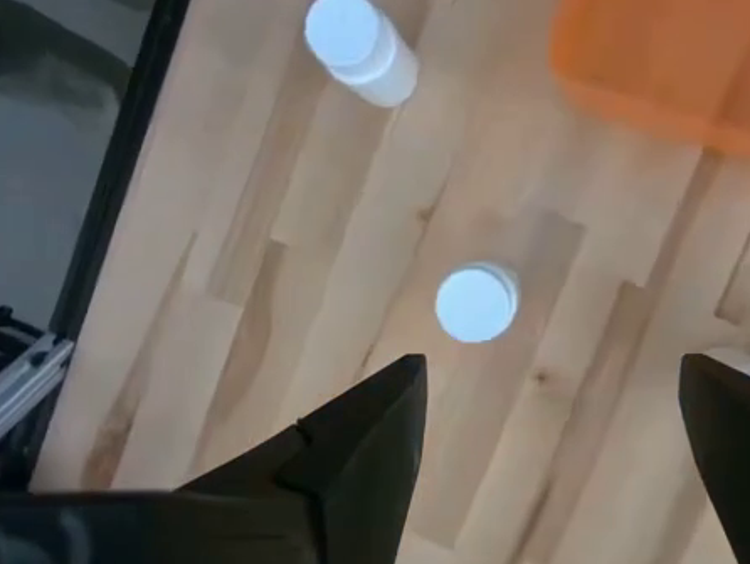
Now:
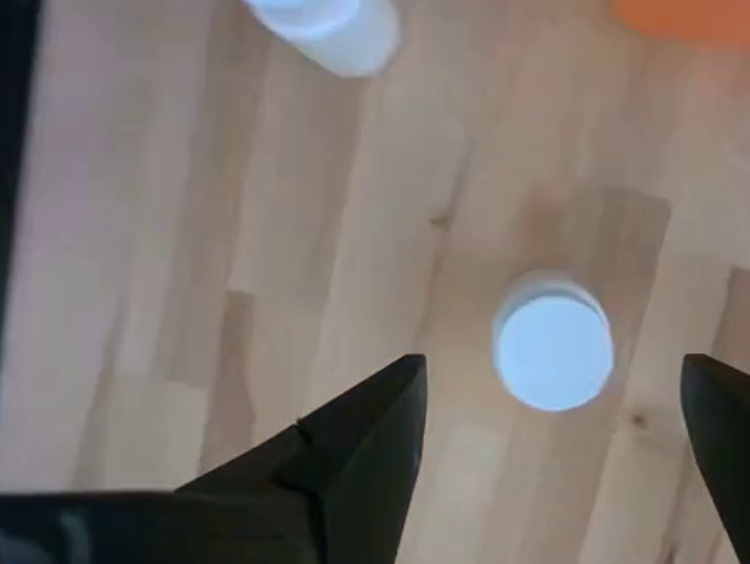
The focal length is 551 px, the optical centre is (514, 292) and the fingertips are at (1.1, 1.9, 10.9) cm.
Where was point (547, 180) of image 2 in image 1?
[502, 199]
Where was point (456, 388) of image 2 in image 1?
[416, 333]
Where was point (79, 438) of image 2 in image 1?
[146, 331]
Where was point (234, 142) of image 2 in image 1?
[291, 139]
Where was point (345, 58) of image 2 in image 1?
[378, 94]
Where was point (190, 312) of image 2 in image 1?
[240, 251]
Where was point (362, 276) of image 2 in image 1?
[364, 245]
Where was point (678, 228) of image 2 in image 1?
[588, 246]
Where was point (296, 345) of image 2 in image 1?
[310, 285]
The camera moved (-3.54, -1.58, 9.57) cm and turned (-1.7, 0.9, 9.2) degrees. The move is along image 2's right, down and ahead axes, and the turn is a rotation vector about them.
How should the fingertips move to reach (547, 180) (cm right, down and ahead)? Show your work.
In image 1: (502, 199)
Lens distortion: small
Without the rotation = (502, 199) rotated by (1.7, -0.9, -9.2) degrees = (477, 186)
Shift in x = 477 − 547 = -70 px
Pixels from centre = 477 − 514 = -37 px
Depth = (focal length × move right − pixels from centre × move ahead) ÷ shift = (551 × (-3.54) − (-37) × 9.57) ÷ (-70) = (-1950.54 − (-354.09)) ÷ (-70) = -1596.45 ÷ (-70) = 22.8 cm
Right of the camera = (x − centre x) × depth ÷ focal length = (547 − 514) × 22.8 ÷ 551 = 1.4 cm
Down from the camera = (y − centre y) × depth ÷ focal length = (180 − 292) × 22.8 ÷ 551 = -4.6 cm
From the fingertips = (right, down, depth) − fingertips = (1.4, -4.6, 22.8) − (1.1, 1.9, 10.9) = (0.3, -6.5, 11.9) cm
Is that point where the fingertips would close? no
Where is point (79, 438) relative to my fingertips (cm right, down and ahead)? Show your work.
In image 1: (146, 331)
Lens distortion: small
Without the rotation = (146, 331) rotated by (1.7, -0.9, -9.2) degrees = (144, 374)
Shift in x = 144 − 79 = 65 px
Pixels from centre = 144 − 514 = -370 px
Depth = (focal length × move right − pixels from centre × move ahead) ÷ shift = (551 × (-3.54) − (-370) × 9.57) ÷ 65 = (-1950.54 − (-3540.9)) ÷ 65 = 1590.36 ÷ 65 = 24.5 cm
Right of the camera ≈ -19.6 cm
Down from the camera ≈ 6.6 cm
From the fingertips = (right, down, depth) − fingertips = (-19.6, 6.6, 24.5) − (1.1, 1.9, 10.9) = (-20.7, 4.7, 13.6) cm
Is that point where the fingertips would close? no
